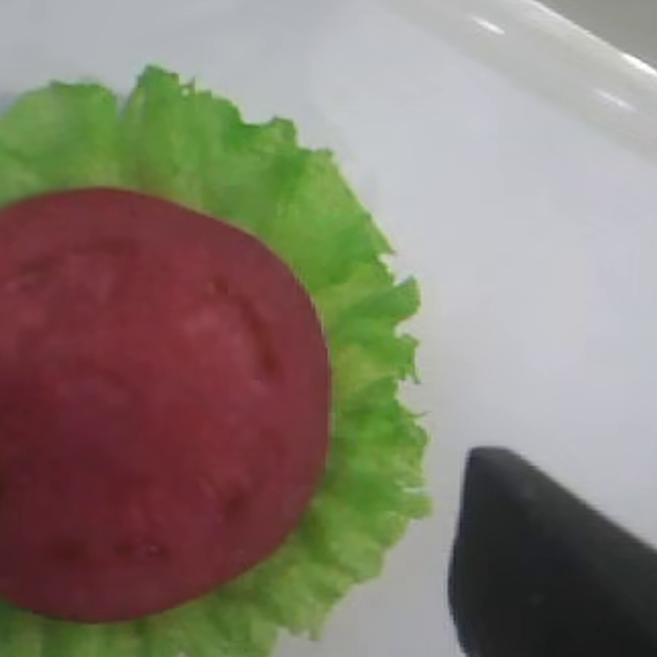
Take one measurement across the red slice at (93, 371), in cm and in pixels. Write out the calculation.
Physical span ≈ 7.9 cm
Endpoints: (8, 207), (208, 589)
Span in pixels = √((208 - 8)² + (589 - 207)²) = 431 px
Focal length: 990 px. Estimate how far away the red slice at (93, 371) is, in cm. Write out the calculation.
Distance = focal length × physical span / span in pixels = 990 × 7.9 / 431 = 18.1 cm
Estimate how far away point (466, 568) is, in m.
0.12
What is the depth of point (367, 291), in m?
0.19
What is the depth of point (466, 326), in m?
0.22
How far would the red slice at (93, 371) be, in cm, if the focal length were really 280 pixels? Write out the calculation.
Distance = focal length × physical span / span in pixels = 280 × 7.9 / 431 = 5.1 cm
